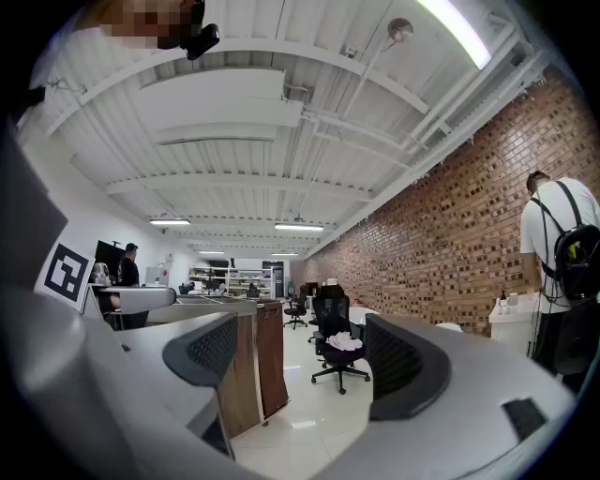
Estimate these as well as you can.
the spot at pixel (218, 238) vs the clothing at pixel (345, 343) farther = the spot at pixel (218, 238)
depth reading for the spot at pixel (424, 224) = 1.55m
range to the spot at pixel (291, 132) = 1.50m
range offset the spot at pixel (427, 182) behind the spot at pixel (358, 352) = 0.22m
